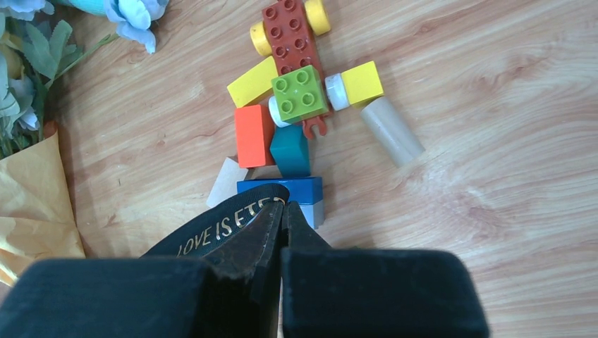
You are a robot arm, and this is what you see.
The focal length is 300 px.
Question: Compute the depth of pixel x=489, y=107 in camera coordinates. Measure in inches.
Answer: approximately 8.4 inches

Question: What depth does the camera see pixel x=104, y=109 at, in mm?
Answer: approximately 333 millimeters

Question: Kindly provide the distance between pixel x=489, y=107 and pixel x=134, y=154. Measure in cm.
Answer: approximately 33.0 centimeters

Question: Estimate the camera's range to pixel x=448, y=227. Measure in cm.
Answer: approximately 22.5 centimeters

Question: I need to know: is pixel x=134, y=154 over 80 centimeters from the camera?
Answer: no

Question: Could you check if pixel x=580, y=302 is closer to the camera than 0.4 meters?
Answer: yes

